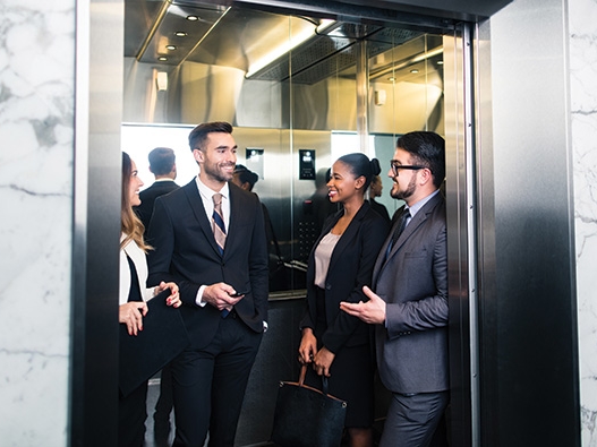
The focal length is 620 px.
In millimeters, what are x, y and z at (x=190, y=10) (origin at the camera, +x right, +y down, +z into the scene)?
(-687, -1360, 3931)

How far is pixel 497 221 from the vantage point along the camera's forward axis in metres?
2.17

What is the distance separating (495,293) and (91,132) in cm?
145

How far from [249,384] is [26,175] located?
271 centimetres

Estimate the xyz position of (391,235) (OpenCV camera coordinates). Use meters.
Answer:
(0.43, 0.06, 2.84)

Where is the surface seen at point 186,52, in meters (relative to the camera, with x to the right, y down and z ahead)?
(-0.98, -1.49, 5.36)

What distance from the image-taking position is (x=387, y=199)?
547 cm

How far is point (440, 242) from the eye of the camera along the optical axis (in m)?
2.45

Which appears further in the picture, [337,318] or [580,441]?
[337,318]

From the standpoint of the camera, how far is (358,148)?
559 cm

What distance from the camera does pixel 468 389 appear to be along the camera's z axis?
2257 mm

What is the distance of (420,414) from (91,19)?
73.1 inches

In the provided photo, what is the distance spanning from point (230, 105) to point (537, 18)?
3.90m

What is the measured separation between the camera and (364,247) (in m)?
3.19

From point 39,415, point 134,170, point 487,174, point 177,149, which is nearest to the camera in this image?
point 39,415

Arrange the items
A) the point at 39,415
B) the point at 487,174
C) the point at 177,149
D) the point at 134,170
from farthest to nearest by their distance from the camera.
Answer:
the point at 177,149 > the point at 134,170 > the point at 487,174 > the point at 39,415

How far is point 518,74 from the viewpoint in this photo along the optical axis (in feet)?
7.25

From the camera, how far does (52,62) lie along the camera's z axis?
5.11ft

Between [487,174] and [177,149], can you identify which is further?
[177,149]

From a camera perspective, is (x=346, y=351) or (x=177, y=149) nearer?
(x=346, y=351)

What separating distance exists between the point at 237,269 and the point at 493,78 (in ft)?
5.18

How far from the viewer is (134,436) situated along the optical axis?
2485 millimetres

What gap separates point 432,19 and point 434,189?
0.82 metres
